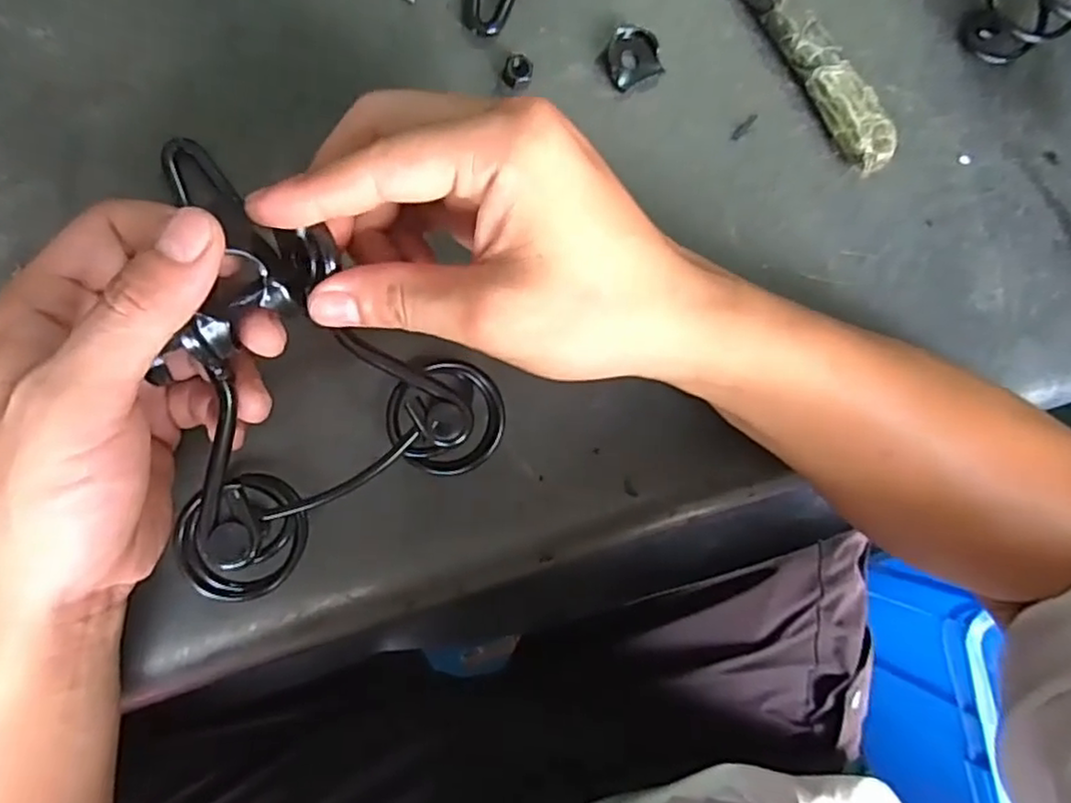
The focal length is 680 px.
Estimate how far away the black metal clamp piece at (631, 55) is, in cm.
32.1
